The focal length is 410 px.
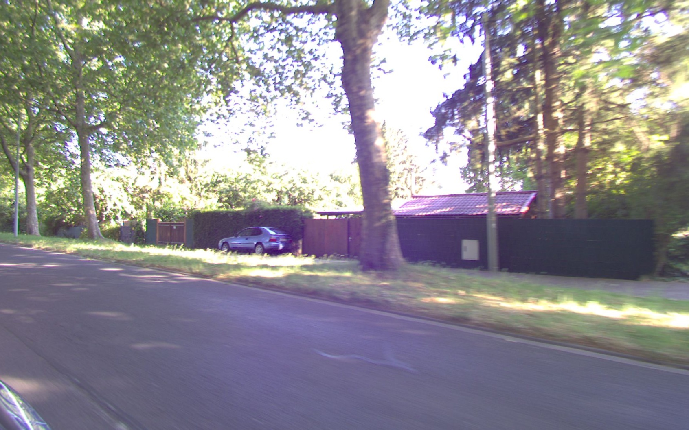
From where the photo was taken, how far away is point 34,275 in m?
10.2

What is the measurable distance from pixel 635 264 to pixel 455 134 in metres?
6.21

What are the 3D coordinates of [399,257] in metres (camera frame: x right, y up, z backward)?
(1.19, -0.90, -8.87)

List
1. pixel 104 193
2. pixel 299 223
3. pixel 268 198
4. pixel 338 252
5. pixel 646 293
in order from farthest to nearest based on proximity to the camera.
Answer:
pixel 104 193 → pixel 268 198 → pixel 299 223 → pixel 338 252 → pixel 646 293

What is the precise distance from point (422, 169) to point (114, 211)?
3081cm

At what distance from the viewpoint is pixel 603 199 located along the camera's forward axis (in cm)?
1588

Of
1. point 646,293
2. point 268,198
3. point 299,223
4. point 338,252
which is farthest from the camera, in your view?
point 268,198

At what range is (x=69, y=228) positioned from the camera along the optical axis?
40606mm

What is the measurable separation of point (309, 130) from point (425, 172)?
15.0ft

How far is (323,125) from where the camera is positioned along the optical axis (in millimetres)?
14105

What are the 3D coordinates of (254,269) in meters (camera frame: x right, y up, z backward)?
(-2.18, -1.27, -9.84)

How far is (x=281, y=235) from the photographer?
63.4 feet

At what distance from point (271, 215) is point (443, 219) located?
882 centimetres

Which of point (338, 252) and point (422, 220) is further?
point (338, 252)

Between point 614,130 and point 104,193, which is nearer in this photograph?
point 614,130

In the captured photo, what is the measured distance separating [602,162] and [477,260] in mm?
6500

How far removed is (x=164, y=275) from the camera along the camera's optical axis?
10149 millimetres

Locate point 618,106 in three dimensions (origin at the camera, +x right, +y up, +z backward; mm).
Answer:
(8797, 3409, -13080)

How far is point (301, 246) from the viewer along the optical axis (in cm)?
1996

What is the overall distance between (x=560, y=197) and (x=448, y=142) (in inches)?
166

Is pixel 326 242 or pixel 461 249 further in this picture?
pixel 326 242

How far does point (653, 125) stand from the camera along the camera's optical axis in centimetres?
1007

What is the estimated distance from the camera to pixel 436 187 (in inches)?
603
